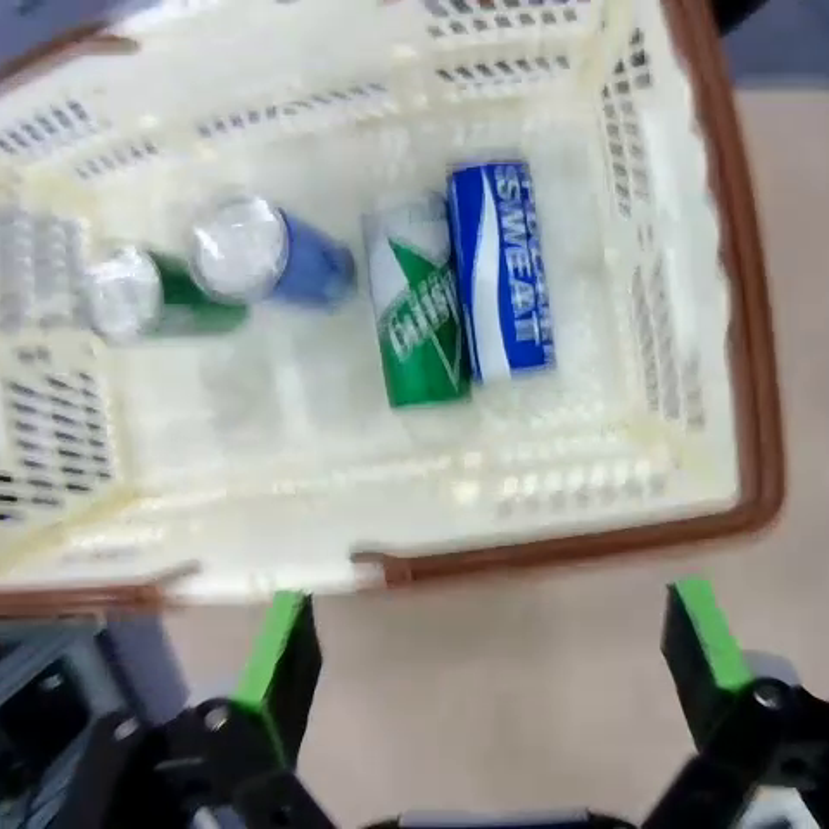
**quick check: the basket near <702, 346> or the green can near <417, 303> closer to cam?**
basket

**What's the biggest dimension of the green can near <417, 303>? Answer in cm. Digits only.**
11.9

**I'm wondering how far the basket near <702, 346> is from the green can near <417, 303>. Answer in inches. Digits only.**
6.8

